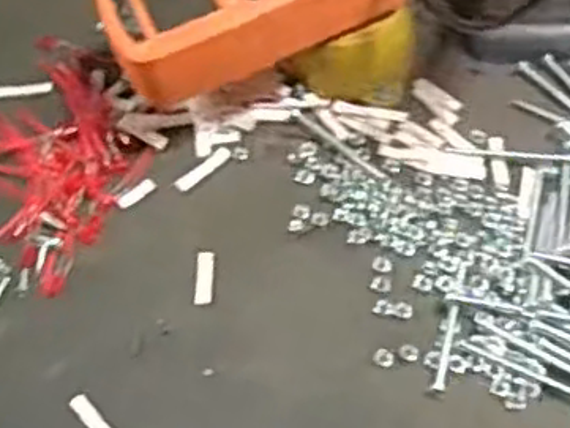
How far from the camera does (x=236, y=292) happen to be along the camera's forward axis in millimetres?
383

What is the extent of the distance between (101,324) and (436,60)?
0.197 metres

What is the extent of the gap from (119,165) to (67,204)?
0.098 feet

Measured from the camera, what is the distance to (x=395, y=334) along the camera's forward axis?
14.42 inches

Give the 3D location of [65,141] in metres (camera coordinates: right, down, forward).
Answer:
(-0.101, -0.033, 0.432)

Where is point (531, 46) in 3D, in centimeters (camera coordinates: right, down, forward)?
(11.6, -7.9, 44.8)

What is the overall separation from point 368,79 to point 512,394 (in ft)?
0.490

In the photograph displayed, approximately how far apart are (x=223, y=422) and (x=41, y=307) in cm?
9.0

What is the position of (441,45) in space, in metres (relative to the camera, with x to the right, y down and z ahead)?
(0.074, -0.080, 0.452)

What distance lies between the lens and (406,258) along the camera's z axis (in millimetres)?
384

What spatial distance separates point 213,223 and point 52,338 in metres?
0.081

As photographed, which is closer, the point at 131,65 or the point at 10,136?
the point at 131,65

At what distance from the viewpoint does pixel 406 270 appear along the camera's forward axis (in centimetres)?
38.1

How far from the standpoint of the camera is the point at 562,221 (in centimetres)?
38.7

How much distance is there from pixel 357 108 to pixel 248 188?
6.4 cm

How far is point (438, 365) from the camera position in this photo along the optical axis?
1.168ft

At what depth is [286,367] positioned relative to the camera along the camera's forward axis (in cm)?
36.2

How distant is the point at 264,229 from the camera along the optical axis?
0.396 m

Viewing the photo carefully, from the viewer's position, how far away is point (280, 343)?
36.9cm
